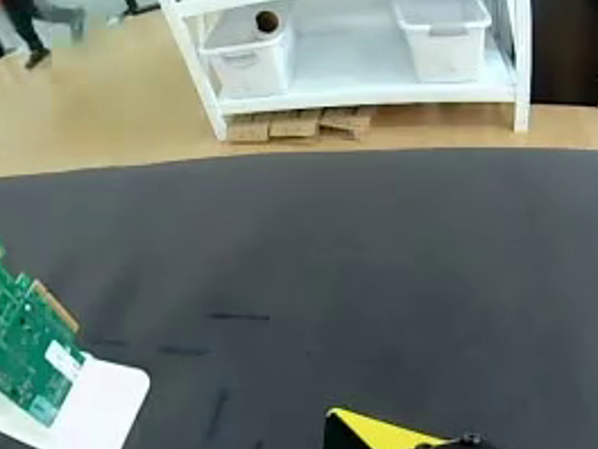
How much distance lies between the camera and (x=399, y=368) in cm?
28.4

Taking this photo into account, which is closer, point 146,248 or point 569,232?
point 569,232

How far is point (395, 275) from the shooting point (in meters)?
0.333

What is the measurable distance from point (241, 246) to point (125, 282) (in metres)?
0.101

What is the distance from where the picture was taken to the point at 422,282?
12.79 inches

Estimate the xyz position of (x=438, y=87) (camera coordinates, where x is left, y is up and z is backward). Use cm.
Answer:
(-48.1, 44.5, -150.3)

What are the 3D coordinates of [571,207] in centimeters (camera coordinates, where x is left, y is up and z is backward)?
(-22.4, 1.6, -34.1)

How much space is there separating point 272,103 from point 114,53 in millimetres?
1719

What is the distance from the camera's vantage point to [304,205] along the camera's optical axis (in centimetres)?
39.8

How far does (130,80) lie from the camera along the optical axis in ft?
7.958

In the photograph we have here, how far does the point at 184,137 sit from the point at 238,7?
579 mm

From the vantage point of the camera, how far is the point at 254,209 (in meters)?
0.407

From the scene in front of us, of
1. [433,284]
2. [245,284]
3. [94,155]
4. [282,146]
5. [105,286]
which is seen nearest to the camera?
[433,284]

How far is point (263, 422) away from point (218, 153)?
1.575m

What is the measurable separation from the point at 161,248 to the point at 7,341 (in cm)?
18.0

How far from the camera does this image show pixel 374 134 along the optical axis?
1637mm

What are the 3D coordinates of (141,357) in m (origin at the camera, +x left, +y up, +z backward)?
(0.110, -0.096, -0.319)

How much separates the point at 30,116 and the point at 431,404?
9.416 ft

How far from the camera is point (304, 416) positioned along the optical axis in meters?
0.272

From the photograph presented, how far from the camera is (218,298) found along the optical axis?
0.347 meters

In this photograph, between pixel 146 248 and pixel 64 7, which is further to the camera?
pixel 64 7

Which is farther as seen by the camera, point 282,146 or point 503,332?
point 282,146

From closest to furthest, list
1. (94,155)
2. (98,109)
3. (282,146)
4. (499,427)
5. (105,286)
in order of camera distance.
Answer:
1. (499,427)
2. (105,286)
3. (282,146)
4. (94,155)
5. (98,109)
